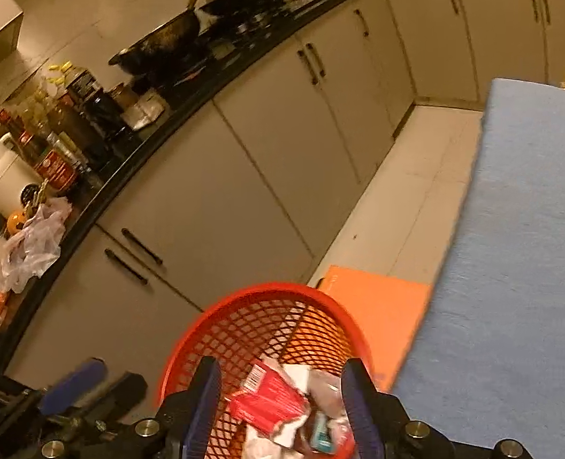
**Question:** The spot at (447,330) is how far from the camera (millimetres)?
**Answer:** Maybe 212mm.

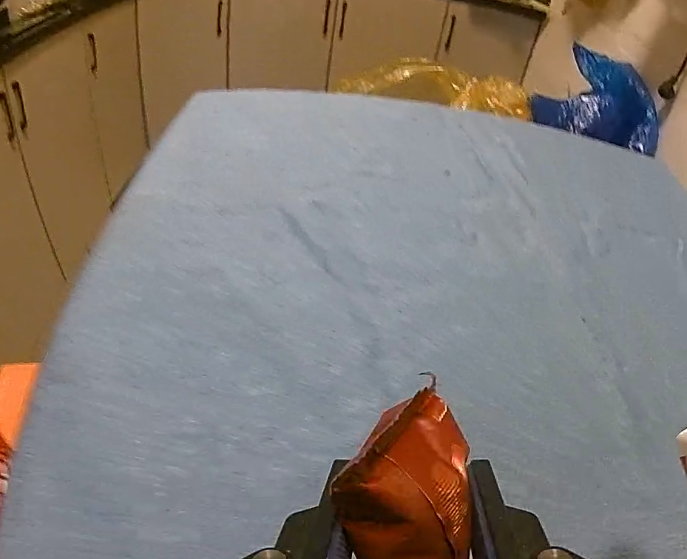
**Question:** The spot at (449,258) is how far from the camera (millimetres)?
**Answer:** Maybe 338mm.

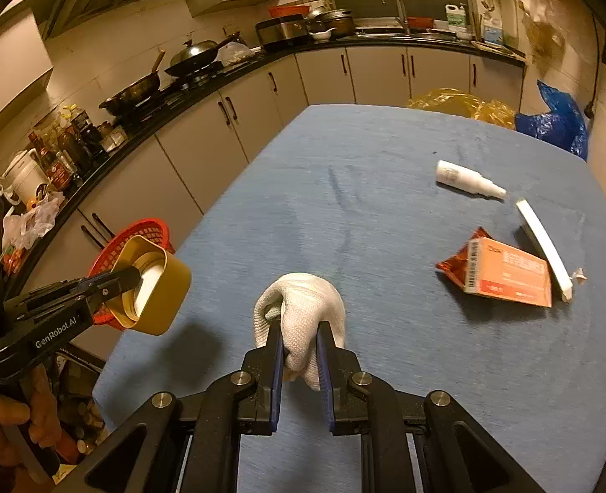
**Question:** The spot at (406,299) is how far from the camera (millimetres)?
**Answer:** Maybe 216mm.

